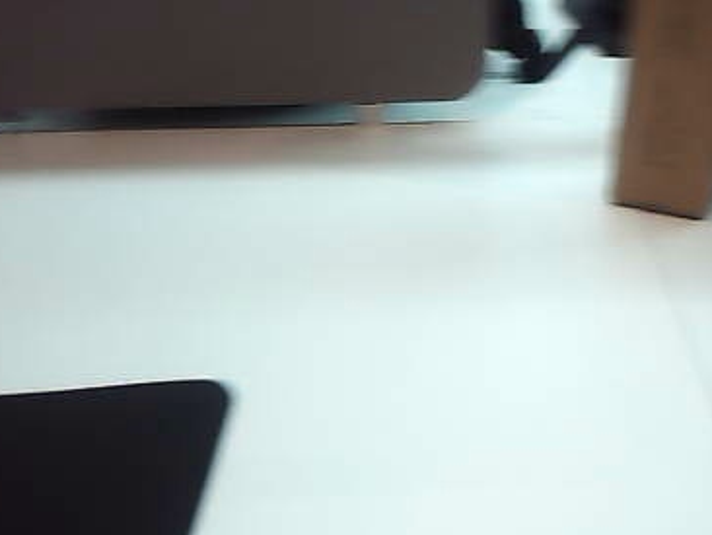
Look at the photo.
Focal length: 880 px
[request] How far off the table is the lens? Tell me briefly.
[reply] The lens's height over the table is 0.227 meters.
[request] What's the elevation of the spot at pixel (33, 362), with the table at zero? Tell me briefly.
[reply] Measured up from the table, the spot at pixel (33, 362) is at 0.000 meters.
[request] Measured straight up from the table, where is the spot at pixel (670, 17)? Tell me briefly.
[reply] Relative to the table, the height of the spot at pixel (670, 17) is 0.121 meters.
